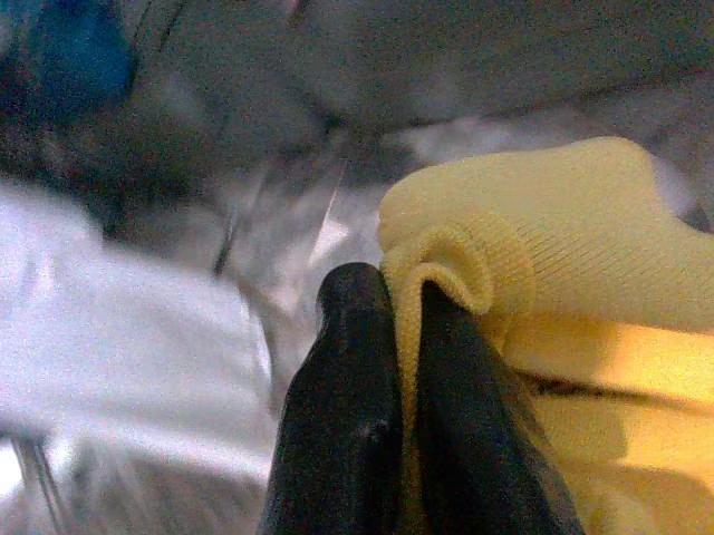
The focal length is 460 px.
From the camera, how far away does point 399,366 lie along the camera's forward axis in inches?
2.61

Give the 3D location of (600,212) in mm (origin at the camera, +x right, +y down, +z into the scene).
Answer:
(50, -12, 91)

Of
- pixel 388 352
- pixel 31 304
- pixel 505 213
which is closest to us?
pixel 388 352

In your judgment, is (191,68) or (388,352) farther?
(191,68)

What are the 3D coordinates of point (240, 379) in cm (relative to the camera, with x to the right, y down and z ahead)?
(-20.6, 19.1, 78.6)

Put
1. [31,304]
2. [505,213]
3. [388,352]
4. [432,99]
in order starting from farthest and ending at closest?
[432,99] → [31,304] → [505,213] → [388,352]

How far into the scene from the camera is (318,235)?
1.053 metres

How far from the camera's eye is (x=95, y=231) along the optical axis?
763 mm

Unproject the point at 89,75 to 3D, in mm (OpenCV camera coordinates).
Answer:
(-538, -393, 891)

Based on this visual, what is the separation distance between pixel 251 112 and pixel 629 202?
1.025 metres

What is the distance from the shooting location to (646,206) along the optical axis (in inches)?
3.79

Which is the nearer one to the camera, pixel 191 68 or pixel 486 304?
pixel 486 304

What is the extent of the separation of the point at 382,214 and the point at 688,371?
76 millimetres

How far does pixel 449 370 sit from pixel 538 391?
0.155 feet

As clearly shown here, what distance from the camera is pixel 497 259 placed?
0.255ft

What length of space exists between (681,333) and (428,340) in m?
0.068

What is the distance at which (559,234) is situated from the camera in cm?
8.3

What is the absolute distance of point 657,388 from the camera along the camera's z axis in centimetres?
9.7

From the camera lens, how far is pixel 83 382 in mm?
577

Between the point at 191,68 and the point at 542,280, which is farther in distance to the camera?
the point at 191,68

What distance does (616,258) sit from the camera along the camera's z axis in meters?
0.084

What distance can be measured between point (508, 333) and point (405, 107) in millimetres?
862

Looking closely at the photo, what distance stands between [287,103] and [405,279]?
980 mm
